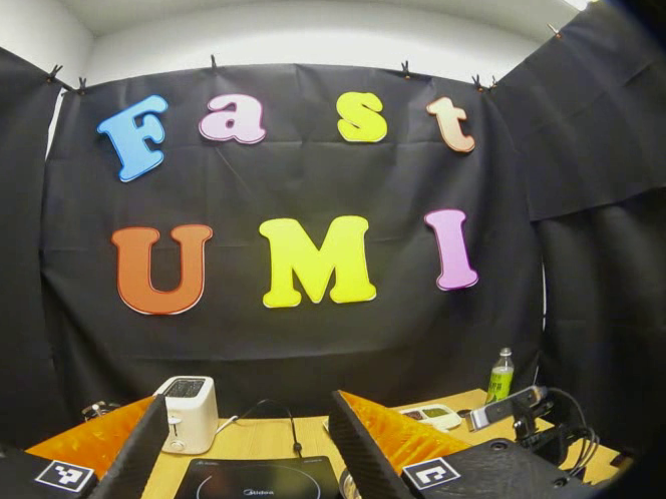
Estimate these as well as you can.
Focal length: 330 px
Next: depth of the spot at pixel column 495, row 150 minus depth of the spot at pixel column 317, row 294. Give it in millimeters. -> Approximately 206 millimetres.
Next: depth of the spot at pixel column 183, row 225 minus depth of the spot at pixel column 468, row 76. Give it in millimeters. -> Approximately -490 millimetres.
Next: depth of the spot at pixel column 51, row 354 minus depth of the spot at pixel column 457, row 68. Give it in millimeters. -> Approximately -755 millimetres.
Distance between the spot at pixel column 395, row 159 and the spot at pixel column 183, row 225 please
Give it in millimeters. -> Approximately 784 millimetres.
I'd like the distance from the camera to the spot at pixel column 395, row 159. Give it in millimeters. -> Approximately 1127 millimetres.
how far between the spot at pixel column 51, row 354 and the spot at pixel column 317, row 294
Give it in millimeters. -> Approximately 879 millimetres.
